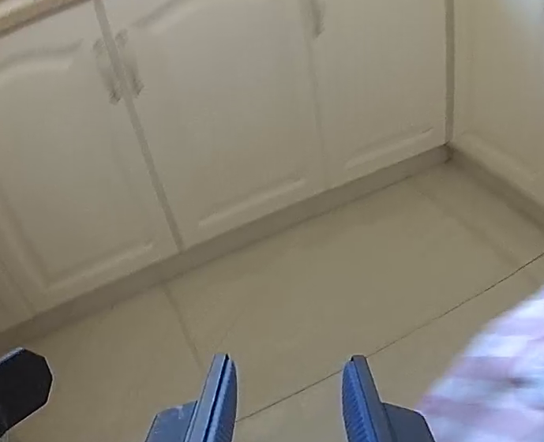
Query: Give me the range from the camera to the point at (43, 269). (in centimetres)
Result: about 109.2 cm
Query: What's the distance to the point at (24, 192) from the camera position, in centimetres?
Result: about 97.2 cm
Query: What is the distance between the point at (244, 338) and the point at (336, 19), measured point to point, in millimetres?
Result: about 768 mm
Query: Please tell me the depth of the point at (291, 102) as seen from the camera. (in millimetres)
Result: about 1134 mm
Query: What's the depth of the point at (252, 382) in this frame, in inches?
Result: about 39.1 in
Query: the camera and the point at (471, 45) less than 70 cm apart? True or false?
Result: false
